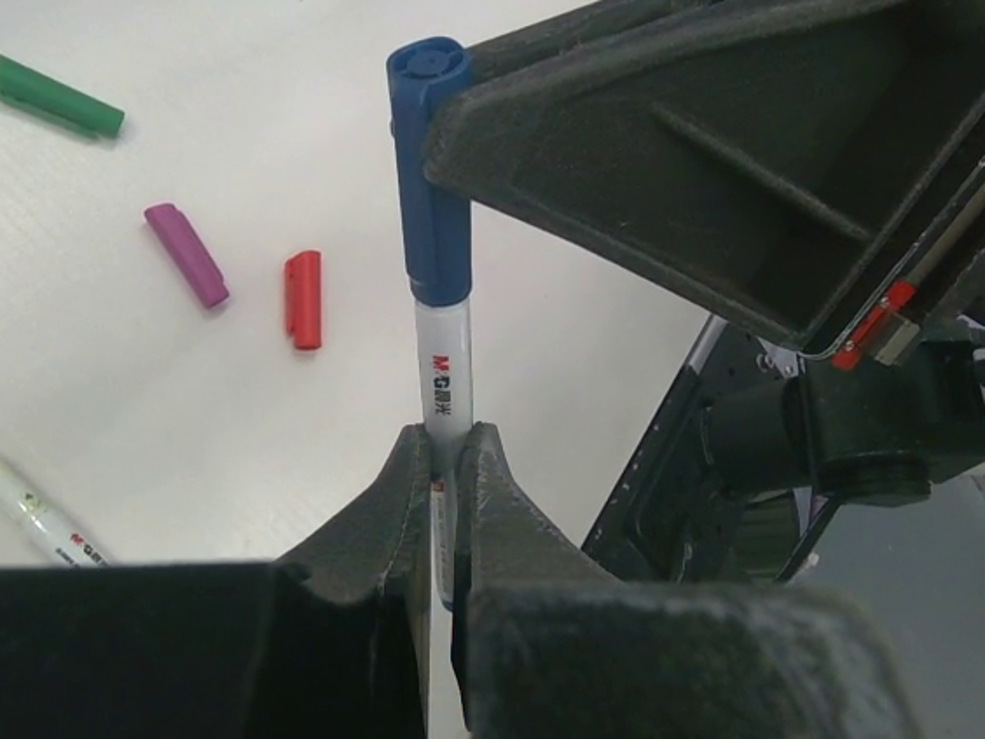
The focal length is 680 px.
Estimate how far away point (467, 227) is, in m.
0.110
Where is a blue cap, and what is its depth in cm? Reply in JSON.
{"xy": [430, 70], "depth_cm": 9.6}
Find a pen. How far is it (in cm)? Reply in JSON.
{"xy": [46, 524], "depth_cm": 20.4}
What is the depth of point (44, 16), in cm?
25.4
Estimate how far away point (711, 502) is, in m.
0.403
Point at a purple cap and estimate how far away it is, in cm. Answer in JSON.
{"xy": [165, 219], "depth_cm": 25.2}
